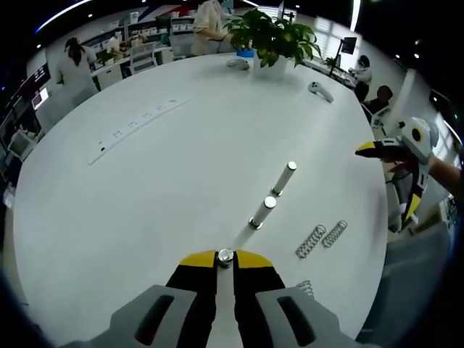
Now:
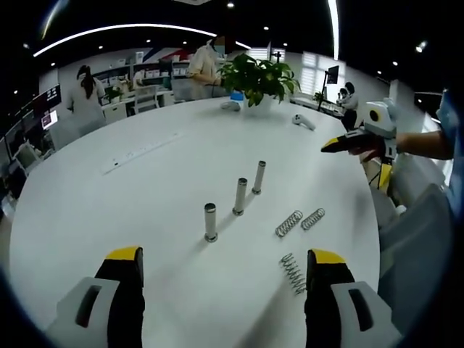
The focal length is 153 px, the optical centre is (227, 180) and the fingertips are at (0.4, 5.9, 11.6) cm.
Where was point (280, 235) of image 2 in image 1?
[302, 257]
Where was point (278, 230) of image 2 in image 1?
[300, 250]
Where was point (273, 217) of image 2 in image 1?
[295, 231]
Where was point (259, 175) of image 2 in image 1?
[284, 178]
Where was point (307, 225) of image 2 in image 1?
[328, 243]
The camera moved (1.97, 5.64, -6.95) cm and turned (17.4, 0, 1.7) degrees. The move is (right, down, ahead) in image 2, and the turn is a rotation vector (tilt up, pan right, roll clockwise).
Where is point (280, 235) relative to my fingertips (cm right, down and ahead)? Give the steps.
Match in image 1: (302, 257)
Lens distortion: too large to triangulate
Estimated depth ~ 18.7 cm
Right of the camera ~ 7.1 cm
Down from the camera ~ 7.4 cm
Offset = (right, down, depth) - fingertips = (7.1, 7.4, 18.7) - (0.4, 5.9, 11.6) = (6.7, 1.5, 7.1) cm
Between the fingers? no
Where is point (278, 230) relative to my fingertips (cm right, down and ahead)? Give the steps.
Match in image 1: (300, 250)
Lens distortion: too large to triangulate
Estimated depth ~ 19.0 cm
Right of the camera ~ 6.7 cm
Down from the camera ~ 6.6 cm
Offset = (right, down, depth) - fingertips = (6.7, 6.6, 19.0) - (0.4, 5.9, 11.6) = (6.3, 0.7, 7.4) cm
Between the fingers? no
